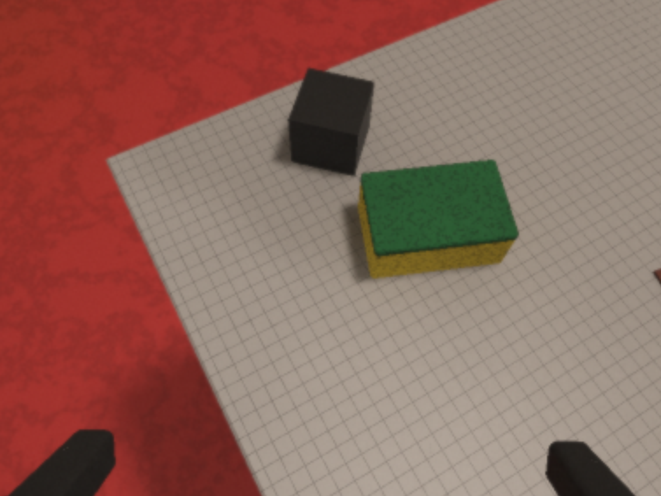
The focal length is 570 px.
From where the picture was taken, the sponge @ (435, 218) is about thirteen inches away.
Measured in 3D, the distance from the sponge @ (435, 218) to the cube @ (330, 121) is four inches.
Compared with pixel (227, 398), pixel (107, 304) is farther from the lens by thirty-three inches.
